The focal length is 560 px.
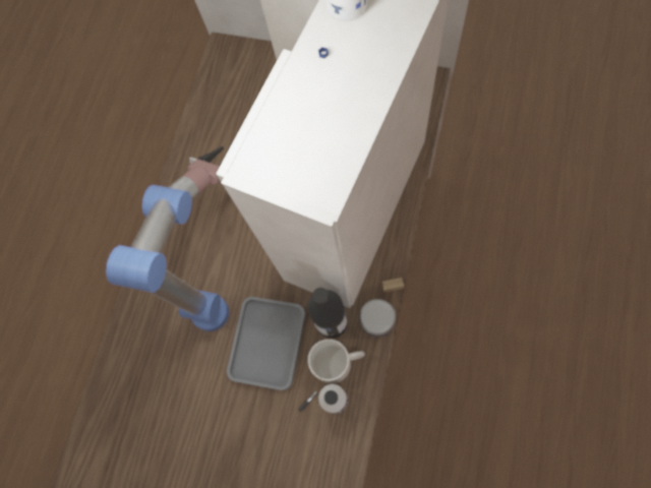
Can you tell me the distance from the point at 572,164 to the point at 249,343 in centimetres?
152.6

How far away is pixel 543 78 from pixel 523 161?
0.390 m

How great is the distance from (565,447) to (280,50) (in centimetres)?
156.4

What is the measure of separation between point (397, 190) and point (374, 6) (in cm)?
50.1

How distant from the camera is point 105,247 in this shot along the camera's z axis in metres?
2.260

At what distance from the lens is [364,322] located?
131.5 centimetres

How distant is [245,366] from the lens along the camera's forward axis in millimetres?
1339

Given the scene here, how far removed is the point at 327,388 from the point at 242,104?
0.822 metres

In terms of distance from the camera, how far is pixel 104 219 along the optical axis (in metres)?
2.299

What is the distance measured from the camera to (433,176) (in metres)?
2.232

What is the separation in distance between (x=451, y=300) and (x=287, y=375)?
3.078 feet

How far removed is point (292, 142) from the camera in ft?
2.783

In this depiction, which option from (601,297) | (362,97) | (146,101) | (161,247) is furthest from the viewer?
(146,101)

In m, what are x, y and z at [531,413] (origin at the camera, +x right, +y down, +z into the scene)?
(0.708, 0.582, 1.932)

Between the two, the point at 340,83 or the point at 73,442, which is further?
the point at 73,442

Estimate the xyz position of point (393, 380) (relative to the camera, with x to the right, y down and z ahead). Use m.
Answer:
(0.241, 0.488, 2.005)

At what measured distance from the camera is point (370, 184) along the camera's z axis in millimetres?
957

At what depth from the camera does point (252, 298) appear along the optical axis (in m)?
1.368

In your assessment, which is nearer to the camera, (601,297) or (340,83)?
(340,83)

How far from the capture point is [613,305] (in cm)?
201.9

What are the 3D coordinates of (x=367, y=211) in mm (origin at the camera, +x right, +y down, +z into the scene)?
(78, -59, 1038)

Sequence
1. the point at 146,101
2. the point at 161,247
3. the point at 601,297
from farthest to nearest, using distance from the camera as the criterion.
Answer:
the point at 146,101 > the point at 601,297 > the point at 161,247

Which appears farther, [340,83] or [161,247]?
[161,247]
